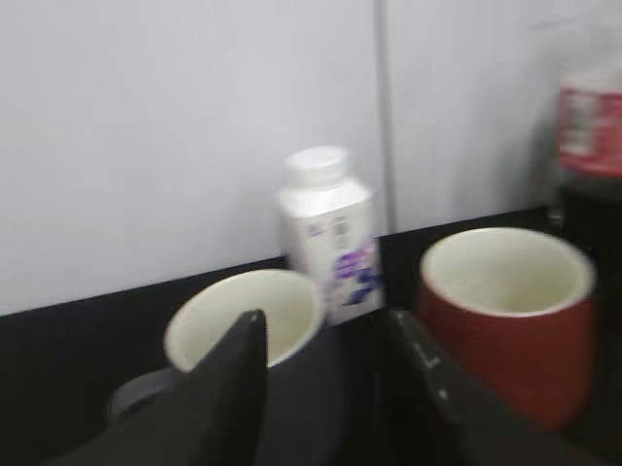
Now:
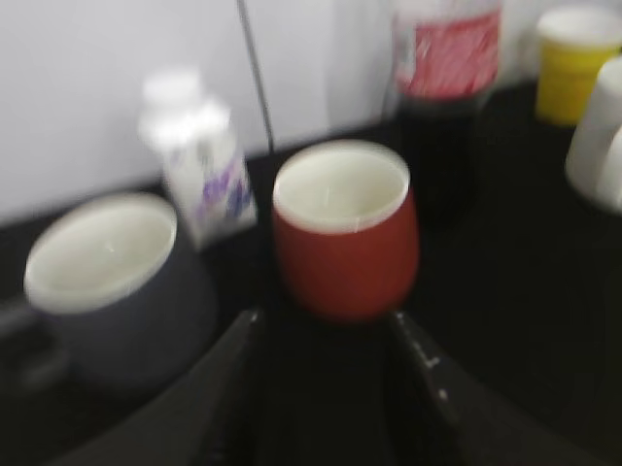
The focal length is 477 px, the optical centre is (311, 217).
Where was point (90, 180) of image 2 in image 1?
[213, 255]
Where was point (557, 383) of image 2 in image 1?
out of view
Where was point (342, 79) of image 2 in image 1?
[474, 170]
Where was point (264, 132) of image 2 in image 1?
[386, 222]
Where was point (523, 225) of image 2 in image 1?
out of view
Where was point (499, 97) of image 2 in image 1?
out of view
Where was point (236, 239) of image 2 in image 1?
[363, 326]
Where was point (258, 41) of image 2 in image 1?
[392, 128]
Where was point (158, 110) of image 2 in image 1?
[302, 182]
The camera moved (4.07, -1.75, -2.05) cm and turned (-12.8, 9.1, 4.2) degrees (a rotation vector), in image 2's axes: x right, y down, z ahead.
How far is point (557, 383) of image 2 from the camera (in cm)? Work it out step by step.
In image 1: out of view, so can't triangulate
Depth by eye ~ 24.4 cm
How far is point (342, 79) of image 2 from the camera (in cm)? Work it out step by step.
In image 1: (474, 170)
Lens distortion: small
With the camera's turn undone = (474, 170) rotated by (12.8, -9.1, -4.2) degrees = (391, 53)
Shift in x = 391 - 342 = 49 px
Pixels from centre = 391 - 311 = 80 px
Depth = (focal length * move right - pixels from centre * move ahead) / shift = (477 * 4.07 - 80 * (-2.05)) / 49 = (1941.39 - (-164)) / 49 = 2105.39 / 49 = 43.0 cm
